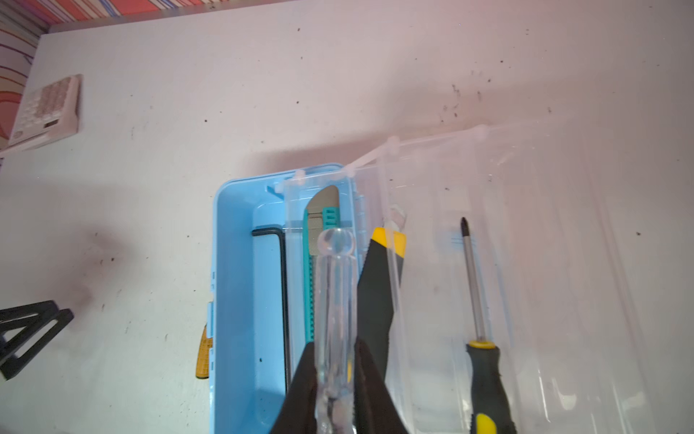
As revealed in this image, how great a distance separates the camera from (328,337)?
87 mm

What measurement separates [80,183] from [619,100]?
2.491 ft

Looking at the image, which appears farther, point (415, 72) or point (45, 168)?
point (45, 168)

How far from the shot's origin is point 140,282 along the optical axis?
35.6 cm

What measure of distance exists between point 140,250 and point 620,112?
62.4 centimetres

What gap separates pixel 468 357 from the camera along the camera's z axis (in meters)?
0.154

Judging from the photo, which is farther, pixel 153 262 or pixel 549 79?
pixel 153 262

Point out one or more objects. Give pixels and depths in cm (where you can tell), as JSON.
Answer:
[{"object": "teal knife", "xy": [309, 293]}, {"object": "black-yellow screwdriver", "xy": [485, 375], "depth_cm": 14.4}, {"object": "clear-handled screwdriver", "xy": [337, 286]}, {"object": "clear lid", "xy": [562, 263]}]

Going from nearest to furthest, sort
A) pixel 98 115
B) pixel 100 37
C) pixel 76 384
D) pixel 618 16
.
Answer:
pixel 618 16, pixel 76 384, pixel 98 115, pixel 100 37

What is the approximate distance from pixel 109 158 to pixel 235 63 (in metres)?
0.264

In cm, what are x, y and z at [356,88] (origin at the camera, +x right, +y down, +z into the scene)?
(3.2, -16.4, 33.1)

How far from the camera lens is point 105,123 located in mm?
427

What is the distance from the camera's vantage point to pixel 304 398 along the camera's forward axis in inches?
2.53

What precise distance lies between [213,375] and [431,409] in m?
0.222

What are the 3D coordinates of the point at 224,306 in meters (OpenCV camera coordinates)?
(-0.114, 0.088, 0.255)

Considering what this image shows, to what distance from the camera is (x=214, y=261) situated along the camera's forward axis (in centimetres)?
25.2

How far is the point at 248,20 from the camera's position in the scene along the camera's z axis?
0.394 m

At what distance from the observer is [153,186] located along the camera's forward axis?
38.0cm
